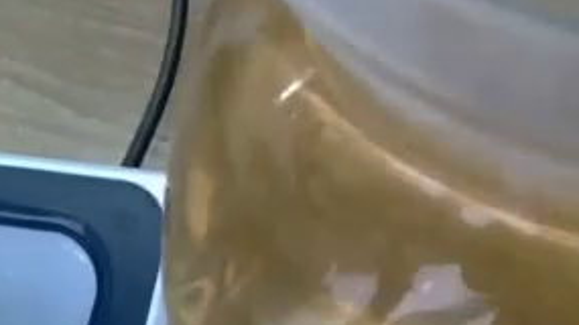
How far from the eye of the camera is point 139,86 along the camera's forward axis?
234mm

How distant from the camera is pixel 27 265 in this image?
0.140m

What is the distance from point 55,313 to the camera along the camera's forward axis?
0.446 ft

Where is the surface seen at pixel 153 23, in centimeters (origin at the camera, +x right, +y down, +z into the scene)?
(-4.5, -4.8, 24.7)

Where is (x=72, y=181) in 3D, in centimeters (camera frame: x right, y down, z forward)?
(-4.2, 0.4, 14.2)

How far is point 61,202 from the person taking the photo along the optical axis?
14.0 cm

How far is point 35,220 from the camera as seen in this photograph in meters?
0.141

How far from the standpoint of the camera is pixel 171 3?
250 mm

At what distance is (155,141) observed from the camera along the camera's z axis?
0.224 meters

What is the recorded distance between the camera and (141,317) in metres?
0.130

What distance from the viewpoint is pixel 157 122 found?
22.7 cm

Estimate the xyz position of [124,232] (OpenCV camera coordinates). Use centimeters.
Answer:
(-3.1, 1.4, 13.7)
